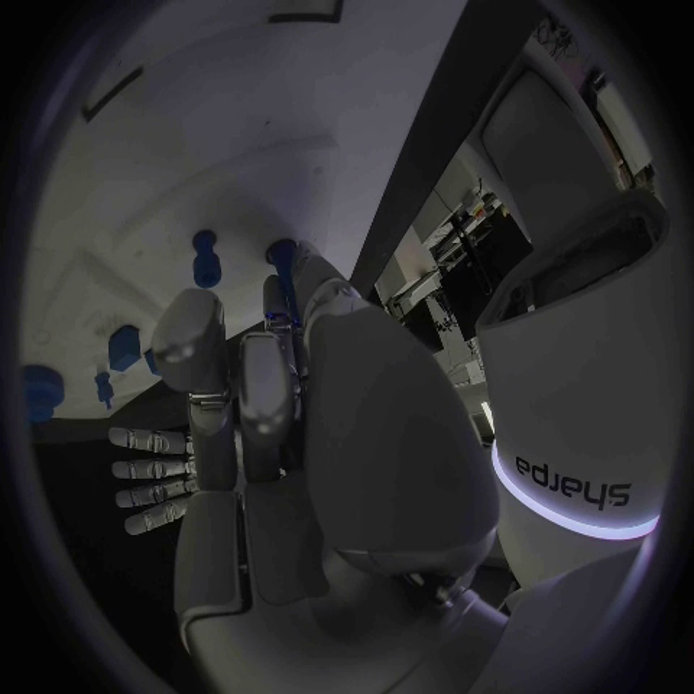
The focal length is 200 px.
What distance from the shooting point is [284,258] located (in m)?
0.119

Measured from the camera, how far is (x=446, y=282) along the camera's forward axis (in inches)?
39.10

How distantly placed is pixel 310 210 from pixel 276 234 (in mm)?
23

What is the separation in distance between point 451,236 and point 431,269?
440 mm

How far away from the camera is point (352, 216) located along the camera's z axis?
137mm

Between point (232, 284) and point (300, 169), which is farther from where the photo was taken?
point (232, 284)

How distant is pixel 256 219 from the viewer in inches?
3.46

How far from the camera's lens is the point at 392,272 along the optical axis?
4.112 feet

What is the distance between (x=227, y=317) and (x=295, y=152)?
0.417 ft

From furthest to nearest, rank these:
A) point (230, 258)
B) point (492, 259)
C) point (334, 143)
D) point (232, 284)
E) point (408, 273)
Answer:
point (408, 273)
point (492, 259)
point (232, 284)
point (230, 258)
point (334, 143)

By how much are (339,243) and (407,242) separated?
4.050 feet

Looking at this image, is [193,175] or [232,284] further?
[232,284]

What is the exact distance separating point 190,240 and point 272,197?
0.147 feet

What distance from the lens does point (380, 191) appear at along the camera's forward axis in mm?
125

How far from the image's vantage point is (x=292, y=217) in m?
0.102

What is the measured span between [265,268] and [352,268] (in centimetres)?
10.8

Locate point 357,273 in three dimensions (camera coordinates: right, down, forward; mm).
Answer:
(21, -73, 239)

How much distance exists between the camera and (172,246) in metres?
0.069

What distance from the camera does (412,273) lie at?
123.9cm

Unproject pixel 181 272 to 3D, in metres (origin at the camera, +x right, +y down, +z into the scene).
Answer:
(-0.089, -0.033, 0.085)

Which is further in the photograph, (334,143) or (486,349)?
(486,349)

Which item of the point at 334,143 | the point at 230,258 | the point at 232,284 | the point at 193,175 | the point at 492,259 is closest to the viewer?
the point at 193,175

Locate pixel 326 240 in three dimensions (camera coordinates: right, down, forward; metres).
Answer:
(-0.011, -0.064, 0.140)
